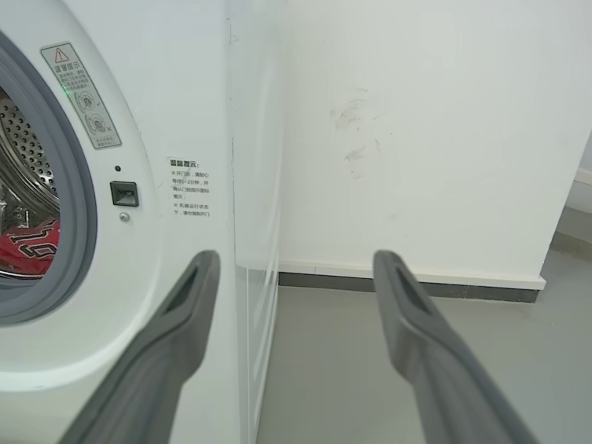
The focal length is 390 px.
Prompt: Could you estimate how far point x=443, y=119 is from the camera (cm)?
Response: 88.3

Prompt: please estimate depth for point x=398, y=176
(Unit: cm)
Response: 94.4

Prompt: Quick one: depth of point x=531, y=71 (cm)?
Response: 83.0

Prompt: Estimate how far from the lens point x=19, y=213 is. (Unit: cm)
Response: 73.0

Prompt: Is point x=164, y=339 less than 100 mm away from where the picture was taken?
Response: yes

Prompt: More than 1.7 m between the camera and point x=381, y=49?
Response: no

